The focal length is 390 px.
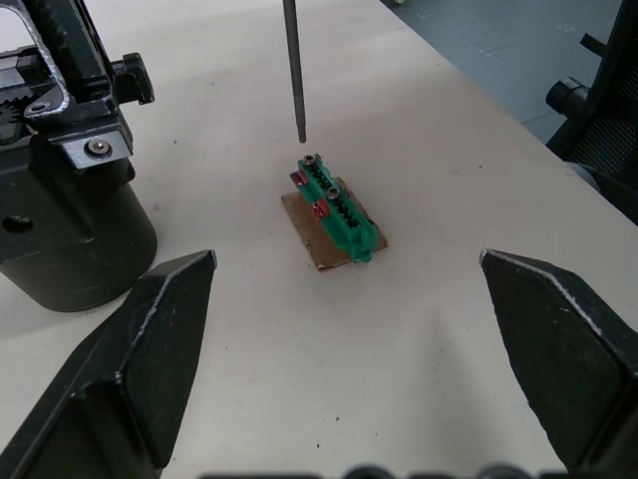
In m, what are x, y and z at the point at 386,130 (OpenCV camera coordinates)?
(0.033, -0.051, 0.189)

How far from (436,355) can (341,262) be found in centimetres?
4.4

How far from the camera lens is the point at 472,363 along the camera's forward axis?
0.115 meters

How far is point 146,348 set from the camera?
0.063m

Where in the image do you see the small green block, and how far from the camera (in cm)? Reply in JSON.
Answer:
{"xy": [333, 213], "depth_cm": 13.9}

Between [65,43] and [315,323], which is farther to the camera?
[315,323]

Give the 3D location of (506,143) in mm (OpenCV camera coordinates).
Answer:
(86, -42, 178)

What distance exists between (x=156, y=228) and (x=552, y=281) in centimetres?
13.9

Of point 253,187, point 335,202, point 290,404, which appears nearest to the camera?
point 290,404

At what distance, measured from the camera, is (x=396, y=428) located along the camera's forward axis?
105mm

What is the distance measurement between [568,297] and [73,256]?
12.6 cm

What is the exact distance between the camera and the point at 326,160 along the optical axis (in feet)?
0.585

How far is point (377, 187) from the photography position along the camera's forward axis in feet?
0.542

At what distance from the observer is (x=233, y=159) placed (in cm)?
18.2

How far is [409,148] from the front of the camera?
0.180m

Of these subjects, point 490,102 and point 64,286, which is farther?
point 490,102

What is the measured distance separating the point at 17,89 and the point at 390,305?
0.127 m

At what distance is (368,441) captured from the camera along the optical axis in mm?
104
